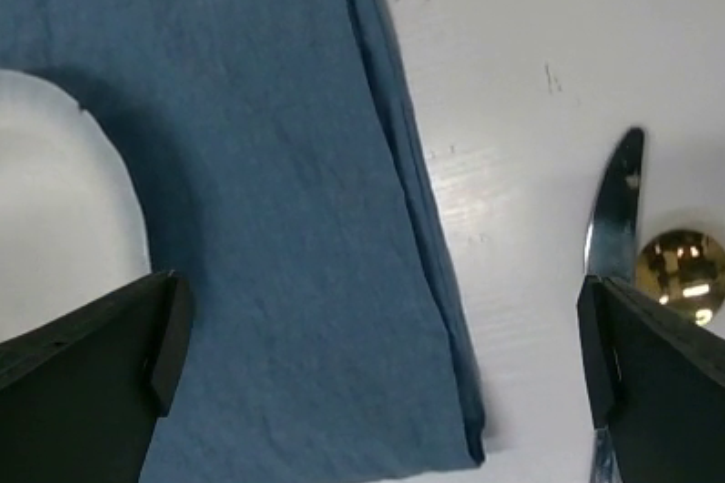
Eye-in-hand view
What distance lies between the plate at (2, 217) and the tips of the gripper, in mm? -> 367 millimeters, roughly.
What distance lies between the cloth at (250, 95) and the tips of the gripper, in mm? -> 248 millimeters, roughly.
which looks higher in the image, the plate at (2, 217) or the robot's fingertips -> The plate at (2, 217) is higher in the image.
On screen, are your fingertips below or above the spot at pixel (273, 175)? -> The fingertips appear below the spot at pixel (273, 175) in the frame.
